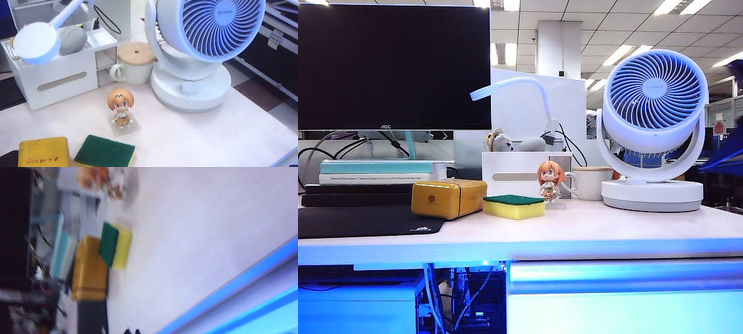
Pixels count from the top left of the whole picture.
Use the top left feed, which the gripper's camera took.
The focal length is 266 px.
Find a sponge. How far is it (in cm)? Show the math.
Location: (104, 156)
Edges: (80, 148), (130, 164)
Size in the image = √((130 − 80)² + (164 − 148)²) = 52 px
True size ≈ 10.6 cm
Distance = focal length × true size / size in the image = 266 × 10.6 / 52 = 54.2 cm
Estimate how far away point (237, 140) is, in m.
0.616
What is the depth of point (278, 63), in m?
1.816
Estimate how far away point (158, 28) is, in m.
0.577
